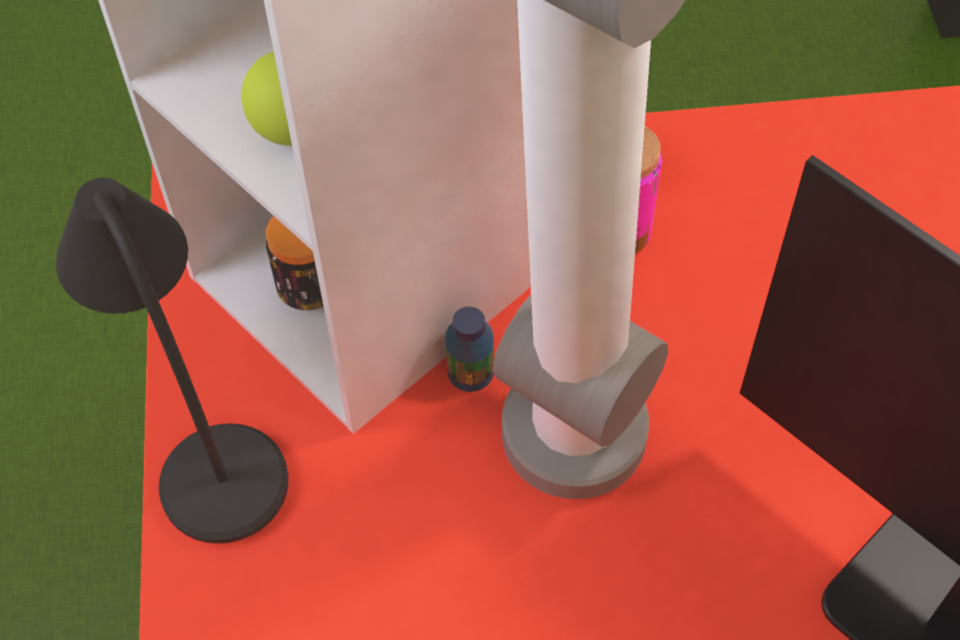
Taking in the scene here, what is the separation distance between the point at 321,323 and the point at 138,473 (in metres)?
0.892

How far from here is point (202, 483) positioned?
130.9 cm

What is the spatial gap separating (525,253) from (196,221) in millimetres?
320

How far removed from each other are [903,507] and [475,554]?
37.3 cm

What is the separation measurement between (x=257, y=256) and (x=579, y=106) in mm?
664

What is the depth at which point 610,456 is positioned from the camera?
1299 millimetres

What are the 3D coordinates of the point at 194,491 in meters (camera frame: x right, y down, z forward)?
(-0.260, 0.156, 1.304)

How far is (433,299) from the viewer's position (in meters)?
1.297

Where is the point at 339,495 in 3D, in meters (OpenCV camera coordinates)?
(-0.130, 0.162, 1.320)

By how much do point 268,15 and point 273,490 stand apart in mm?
541

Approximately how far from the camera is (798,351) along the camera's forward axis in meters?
1.162

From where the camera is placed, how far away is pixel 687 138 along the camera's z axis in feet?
5.049

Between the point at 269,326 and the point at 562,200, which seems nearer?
the point at 562,200

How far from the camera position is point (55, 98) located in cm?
259.4

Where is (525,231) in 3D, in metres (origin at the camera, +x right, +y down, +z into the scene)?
(0.043, -0.083, 1.348)

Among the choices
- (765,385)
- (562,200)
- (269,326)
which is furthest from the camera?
(269,326)

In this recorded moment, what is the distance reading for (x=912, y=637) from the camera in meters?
1.231

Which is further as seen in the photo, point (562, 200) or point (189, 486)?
point (189, 486)

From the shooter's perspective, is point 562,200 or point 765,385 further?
point 765,385

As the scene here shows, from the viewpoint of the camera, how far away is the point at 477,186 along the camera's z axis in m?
1.221

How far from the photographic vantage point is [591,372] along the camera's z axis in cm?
116.8

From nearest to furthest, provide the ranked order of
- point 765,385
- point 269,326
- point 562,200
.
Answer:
point 562,200
point 765,385
point 269,326

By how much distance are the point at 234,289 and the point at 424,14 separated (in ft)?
1.681
